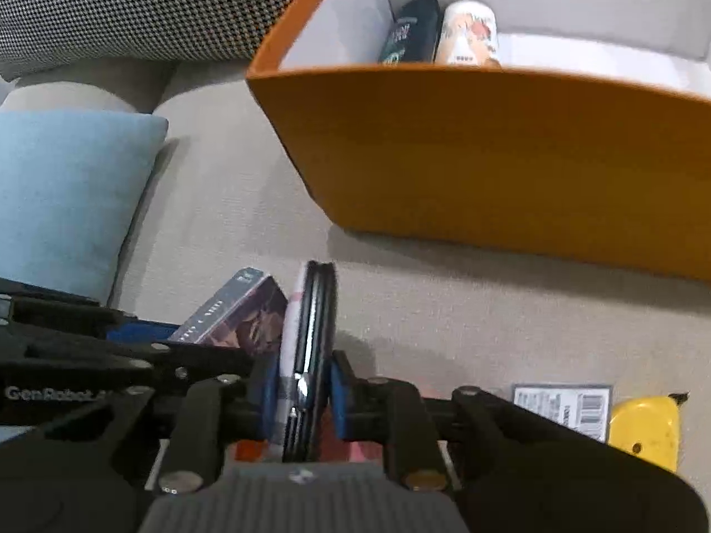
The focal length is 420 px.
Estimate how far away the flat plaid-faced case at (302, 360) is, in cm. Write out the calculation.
Physical size ~ 1.6 cm
Edge pixels: (279, 357), (330, 365)
Size in the image = sqrt((330 - 279)**2 + (365 - 357)**2) = 52 px
Distance = focal length * physical size / size in the image = 420 * 1.6 / 52 = 12.9 cm
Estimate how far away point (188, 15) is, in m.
0.33
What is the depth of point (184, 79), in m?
0.42
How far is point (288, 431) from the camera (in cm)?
11.6
